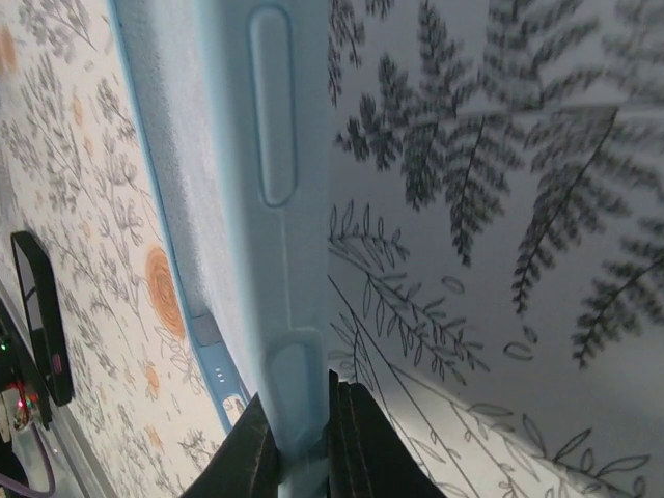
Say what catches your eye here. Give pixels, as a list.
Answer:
- case [214, 175]

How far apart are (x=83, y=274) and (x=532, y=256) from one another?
27.6 cm

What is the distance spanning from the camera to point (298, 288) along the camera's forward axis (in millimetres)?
64

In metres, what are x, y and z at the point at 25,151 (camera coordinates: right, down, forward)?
(-0.221, -0.070, 0.305)

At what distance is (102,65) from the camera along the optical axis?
0.181 meters

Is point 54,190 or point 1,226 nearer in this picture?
point 54,190

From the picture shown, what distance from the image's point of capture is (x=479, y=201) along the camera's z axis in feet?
0.271

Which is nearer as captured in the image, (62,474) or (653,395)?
(653,395)

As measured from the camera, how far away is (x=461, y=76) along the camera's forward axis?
0.260 ft

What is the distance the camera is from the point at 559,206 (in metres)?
0.074

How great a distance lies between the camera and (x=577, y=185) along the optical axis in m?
0.071

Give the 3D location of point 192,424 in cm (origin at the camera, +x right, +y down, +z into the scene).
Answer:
(-6.6, 8.3, 20.4)

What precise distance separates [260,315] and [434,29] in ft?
0.193

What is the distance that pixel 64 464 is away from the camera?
491mm

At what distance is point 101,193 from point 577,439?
218 mm

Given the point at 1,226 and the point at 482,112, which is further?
the point at 1,226

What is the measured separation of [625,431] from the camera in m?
0.075

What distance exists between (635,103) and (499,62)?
21 millimetres
